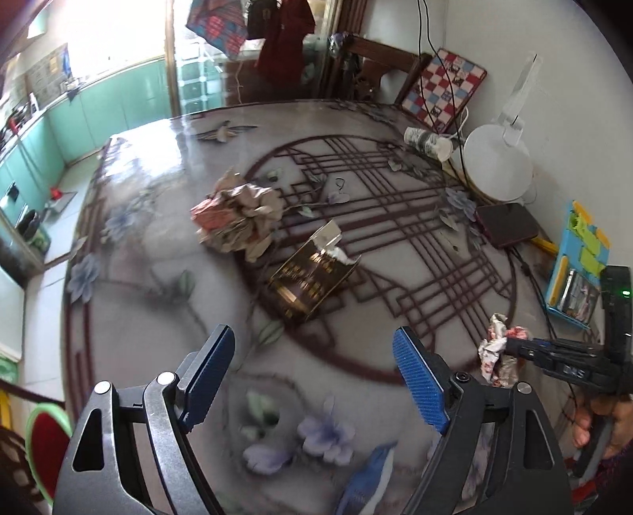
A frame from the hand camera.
dist the wad seen at x=497, y=357 to the point at x=410, y=447? Use mm. -> 123
From the viewpoint of this shot, is the point at x=286, y=191 under 200 mm away? -> No
Who's farther from the camera here, the point at x=442, y=191 or the point at x=410, y=447? -> point at x=442, y=191
